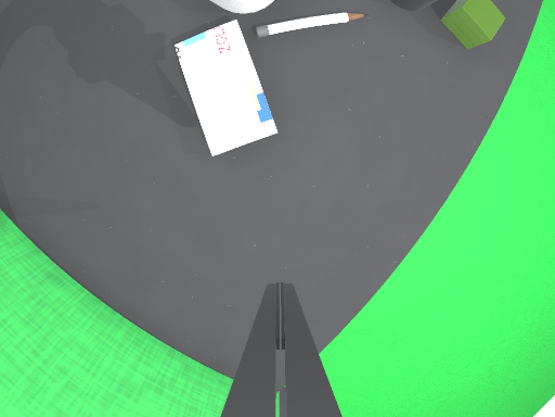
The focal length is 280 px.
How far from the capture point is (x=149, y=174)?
27.1 cm

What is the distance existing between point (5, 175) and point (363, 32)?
0.49 meters

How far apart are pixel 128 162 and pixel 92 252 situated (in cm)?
12.8

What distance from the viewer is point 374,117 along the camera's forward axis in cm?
25.4

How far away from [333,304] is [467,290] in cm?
147.7

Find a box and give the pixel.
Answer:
(224, 88)

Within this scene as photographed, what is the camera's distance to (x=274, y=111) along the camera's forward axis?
10.03 inches

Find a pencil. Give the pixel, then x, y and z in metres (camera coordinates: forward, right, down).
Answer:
(307, 23), at (0.223, 0.028, -0.172)

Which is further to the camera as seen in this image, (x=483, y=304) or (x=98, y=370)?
(x=483, y=304)

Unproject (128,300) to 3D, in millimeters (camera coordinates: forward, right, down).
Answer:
(310, -188, 116)

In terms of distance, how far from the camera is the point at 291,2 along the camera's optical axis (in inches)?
8.92

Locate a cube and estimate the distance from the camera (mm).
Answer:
(474, 21), 184 mm

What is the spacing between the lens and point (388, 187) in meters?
0.27

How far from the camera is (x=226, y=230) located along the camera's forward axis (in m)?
0.28

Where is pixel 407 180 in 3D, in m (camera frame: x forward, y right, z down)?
(0.269, 0.133, -0.028)

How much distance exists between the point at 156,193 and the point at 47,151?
0.17m

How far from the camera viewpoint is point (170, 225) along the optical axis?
0.28 m

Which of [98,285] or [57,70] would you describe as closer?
[57,70]

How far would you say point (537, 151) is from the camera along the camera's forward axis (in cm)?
110.4

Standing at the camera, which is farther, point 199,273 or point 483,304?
point 483,304
